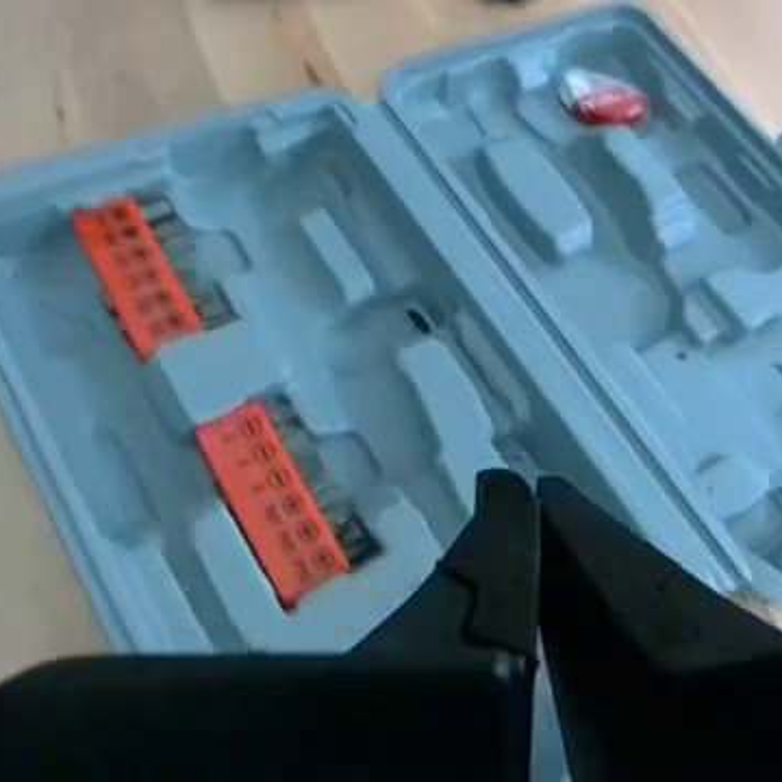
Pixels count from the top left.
- Is the open blue-grey moulded plastic case @ (x=429, y=413) less than 13 centimeters from where the fingers end?
= yes
